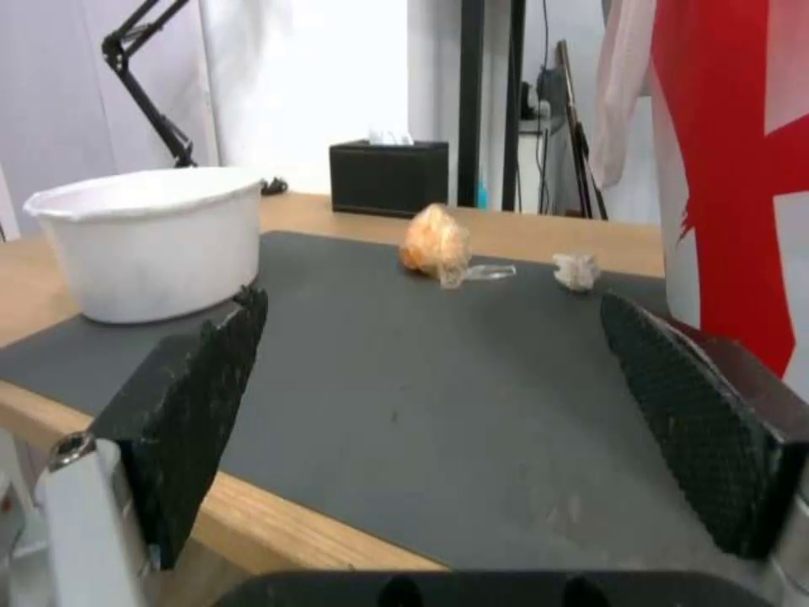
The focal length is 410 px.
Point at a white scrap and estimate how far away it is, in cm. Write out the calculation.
Position in the image: (577, 272)
Edge pixels: (554, 273), (600, 273)
Size in the image = 600 − 554 = 46 px
Real size ≈ 4.9 cm
Depth = focal length × real size ÷ size in the image = 410 × 4.9 ÷ 46 = 43.7 cm
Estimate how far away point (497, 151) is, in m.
1.413
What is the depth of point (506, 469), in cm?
24.3
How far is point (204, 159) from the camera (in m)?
1.033
